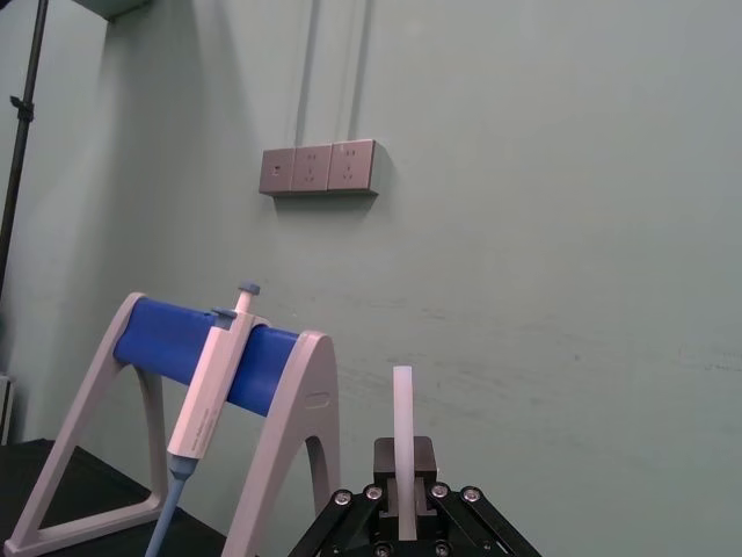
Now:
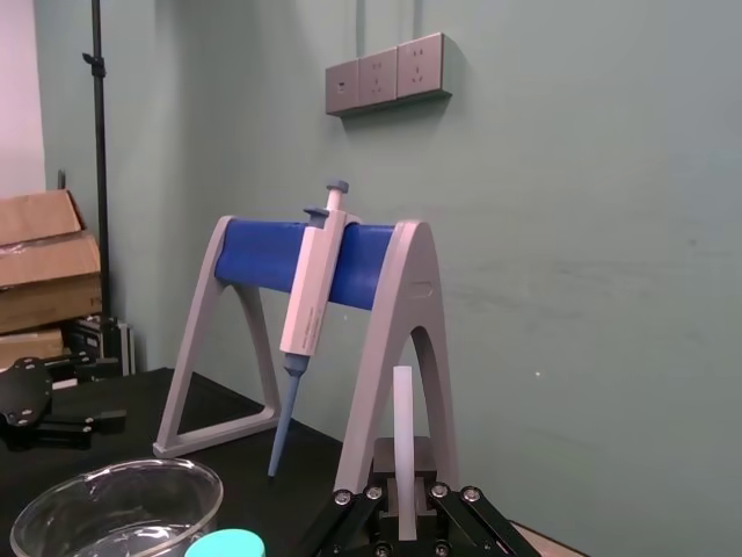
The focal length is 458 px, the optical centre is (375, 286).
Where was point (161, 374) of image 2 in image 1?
[37, 447]
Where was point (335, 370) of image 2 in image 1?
[237, 449]
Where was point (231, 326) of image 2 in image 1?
[131, 391]
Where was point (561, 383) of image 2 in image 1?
[458, 481]
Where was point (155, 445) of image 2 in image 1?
[8, 542]
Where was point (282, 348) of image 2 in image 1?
[170, 449]
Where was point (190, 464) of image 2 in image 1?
out of view
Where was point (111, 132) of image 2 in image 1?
[31, 170]
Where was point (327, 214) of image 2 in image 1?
[234, 316]
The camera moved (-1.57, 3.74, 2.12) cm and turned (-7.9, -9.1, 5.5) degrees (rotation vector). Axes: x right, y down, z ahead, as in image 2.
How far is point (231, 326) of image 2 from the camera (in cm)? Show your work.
In image 1: (131, 391)
Lens distortion: small
Without the rotation = (131, 391) rotated by (7.9, 9.1, -5.5) degrees = (229, 339)
Shift in y = 339 - 326 = 13 px
Pixels from centre = 339 - 286 = 53 px
Depth = (focal length × move down - pixels from centre × move ahead) / shift = (458 × 3.74 - 53 × 2.12) / 13 = (1712.92 - 112.36) / 13 = 1600.56 / 13 = 123.1 cm
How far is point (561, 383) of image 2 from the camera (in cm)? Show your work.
In image 1: (458, 481)
Lens distortion: small
Without the rotation = (458, 481) rotated by (7.9, 9.1, -5.5) degrees = (546, 405)
Shift in y = 405 - 383 = 22 px
Pixels from centre = 405 - 286 = 119 px
Depth = (focal length × move down - pixels from centre × move ahead) / shift = (458 × 3.74 - 119 × 2.12) / 22 = (1712.92 - 252.28) / 22 = 1460.64 / 22 = 66.4 cm
